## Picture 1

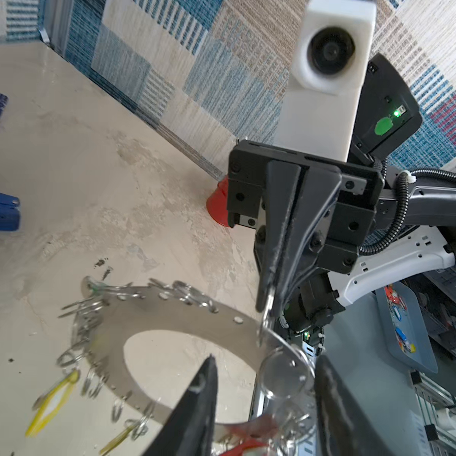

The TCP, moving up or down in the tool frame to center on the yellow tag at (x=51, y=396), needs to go 19.1 cm down.
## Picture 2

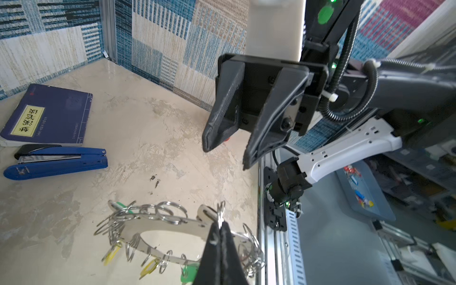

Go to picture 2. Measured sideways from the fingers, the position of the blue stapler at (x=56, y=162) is 32.9 cm to the left.
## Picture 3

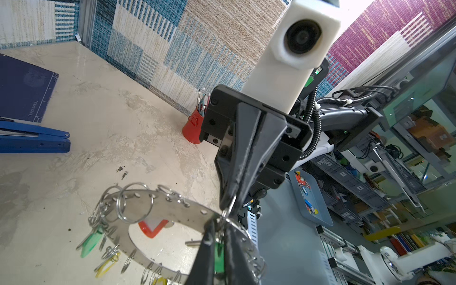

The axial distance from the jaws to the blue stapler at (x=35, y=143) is 21.6 cm.
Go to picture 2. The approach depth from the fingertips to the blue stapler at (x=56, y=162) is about 21.4 cm.
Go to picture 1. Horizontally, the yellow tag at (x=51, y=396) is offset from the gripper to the left.
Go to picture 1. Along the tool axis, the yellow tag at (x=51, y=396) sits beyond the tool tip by 10.5 cm.
